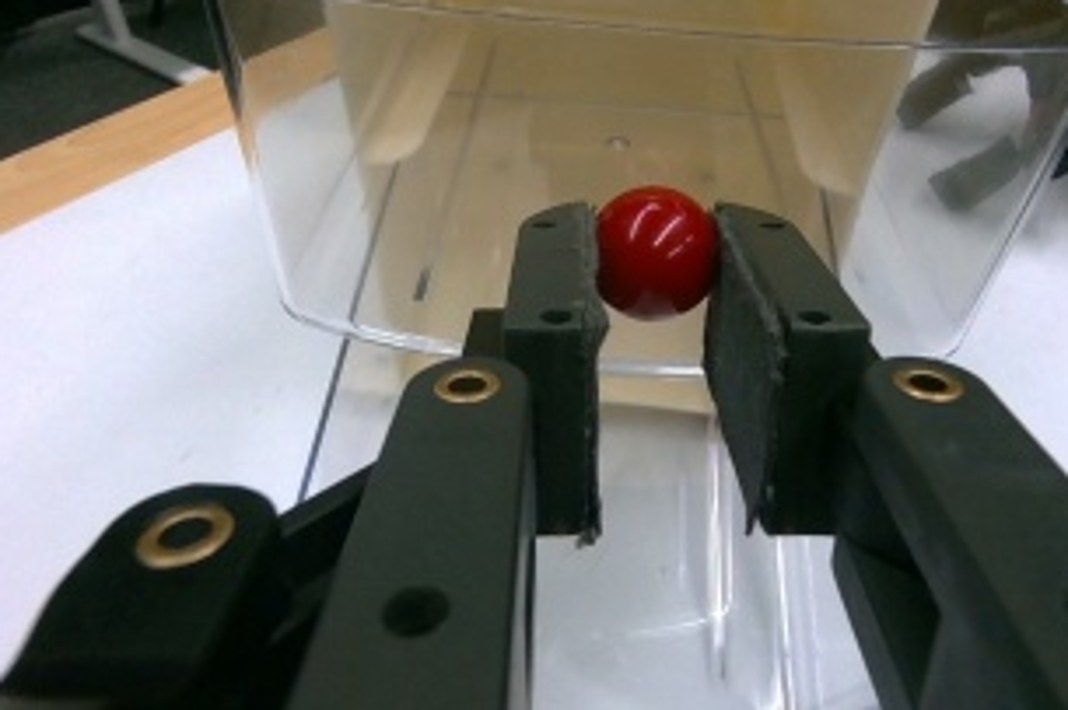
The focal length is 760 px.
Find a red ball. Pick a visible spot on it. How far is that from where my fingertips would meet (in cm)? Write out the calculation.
Where the fingertips would meet: pixel (632, 257), depth ≈ 10.8 cm
Red ball: pixel (656, 253), depth ≈ 10.4 cm
Forward = object depth − fingertip depth = 10.4 − 10.8 = -0.4 cm
Right of the fingertips ≈ 0.3 cm
Down from the fingertips ≈ 0.0 cm
Straight-line distance = √(forward² + right² + down²) = √((-0.4)² + 0.3² + 0.0²) = 0.5 cm
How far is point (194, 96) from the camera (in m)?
0.451
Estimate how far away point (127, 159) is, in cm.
39.7
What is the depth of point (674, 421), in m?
0.264
